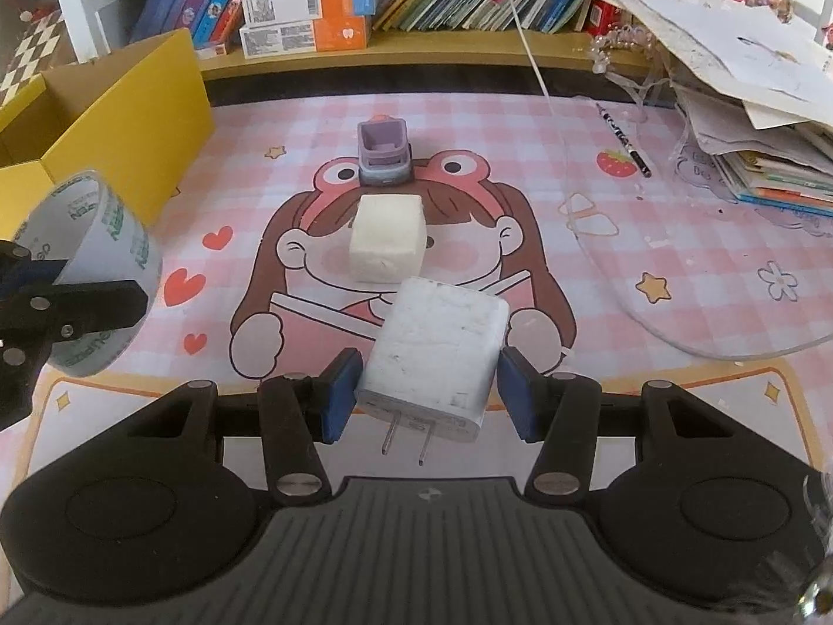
(1) Along the viewing direction, how far away is the white charger block at (433, 355) (inches)? Reply in plain English.
Solution: I'd say 5 inches.
(2) would the white charger block at (433, 355) be more than 4 inches across
Solution: No
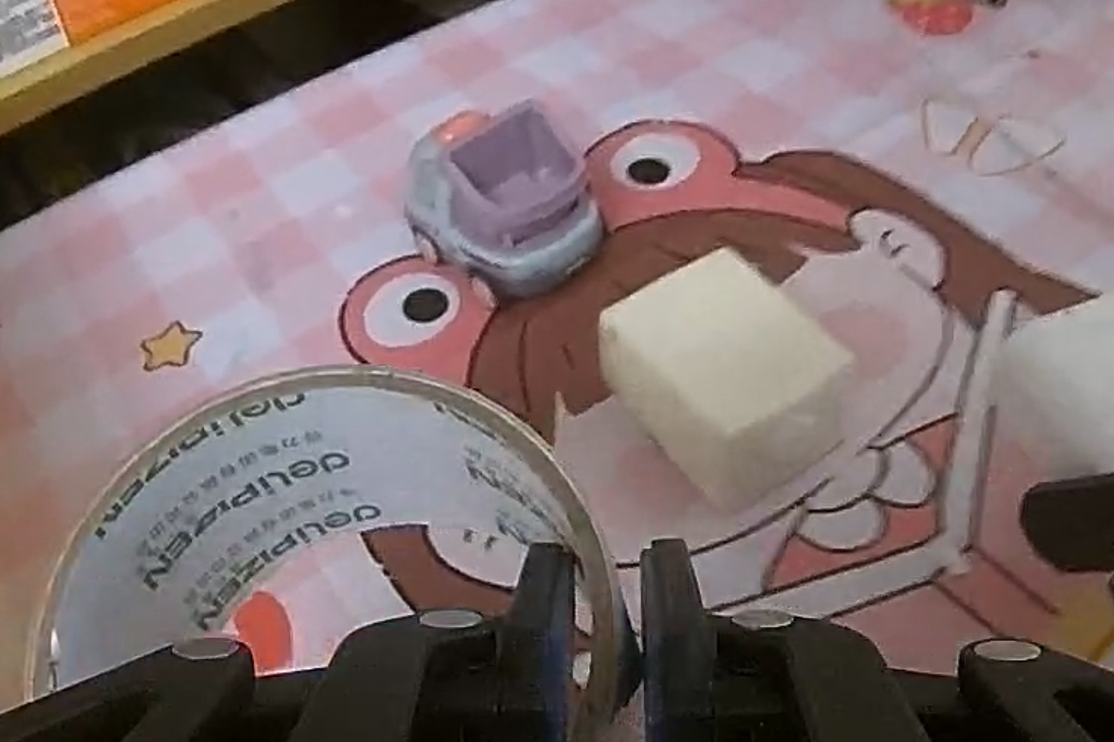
(3) Along the viewing direction, how far away is the small white rectangular block at (720, 367) (inches)? Reply in plain English.
Solution: I'd say 10 inches.
(4) would the small white rectangular block at (720, 367) be more than 1.2 inches across
Solution: Yes
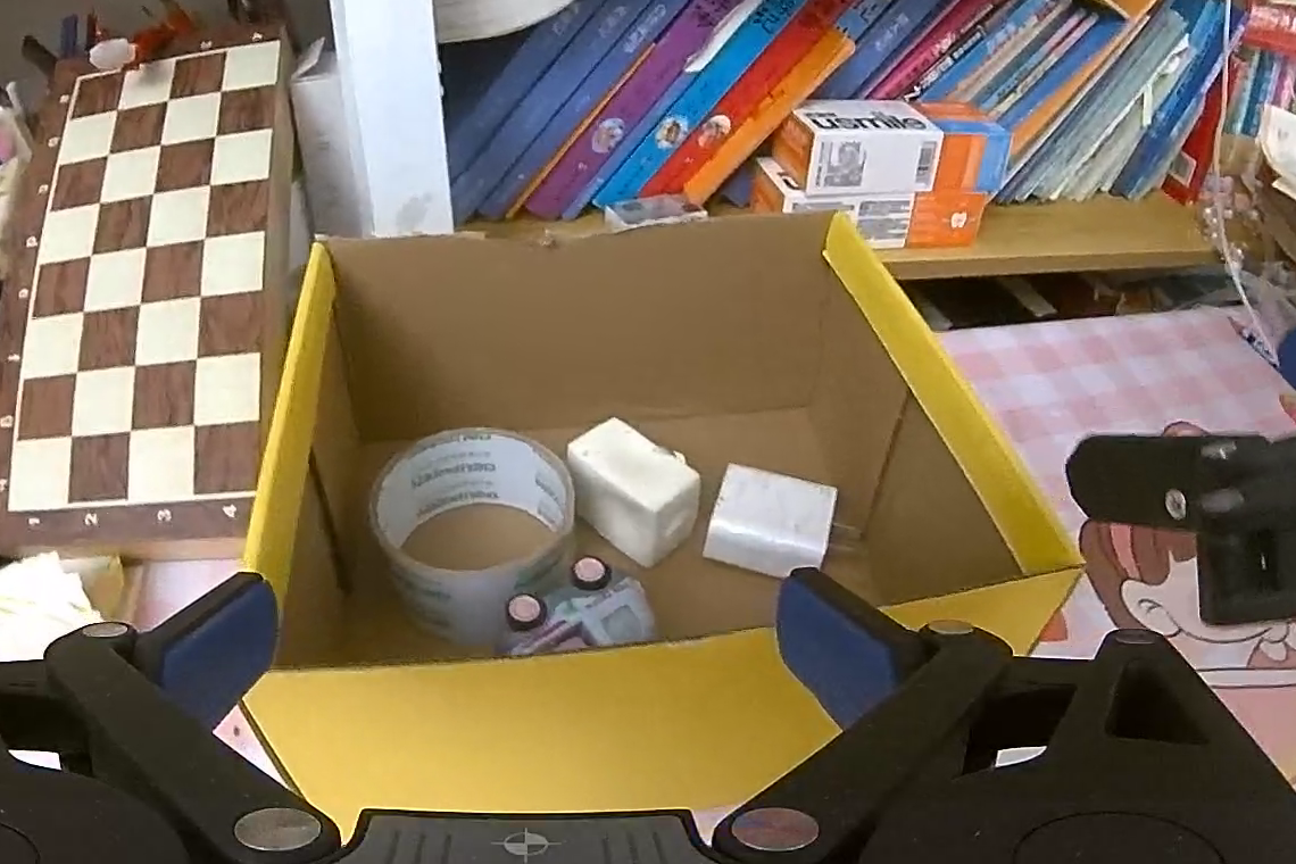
(5) Along the viewing direction, how far away is the white charger block at (638, 491) (inches)? Reply in plain English.
Solution: I'd say 13 inches.
